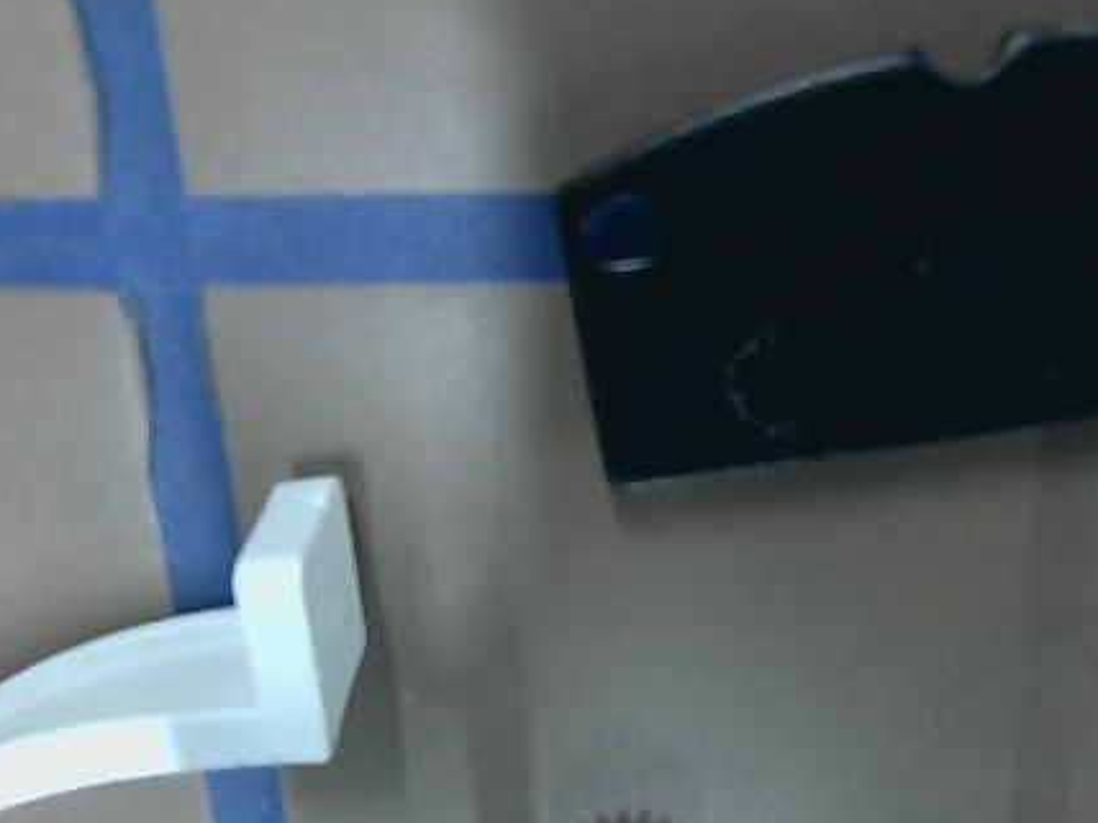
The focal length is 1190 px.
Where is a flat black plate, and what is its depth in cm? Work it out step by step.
Location: (981, 255)
Edge pixels: (967, 83), (1019, 428)
Apparent size = √((1019 - 967)² + (428 - 83)²) = 349 px
Physical size ≈ 3.8 cm
Distance = focal length × physical size / apparent size = 1190 × 3.8 / 349 = 13.0 cm
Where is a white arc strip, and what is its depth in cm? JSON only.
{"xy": [83, 716], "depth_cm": 13.8}
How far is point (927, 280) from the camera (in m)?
0.13
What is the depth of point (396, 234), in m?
0.14
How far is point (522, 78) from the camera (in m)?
0.13
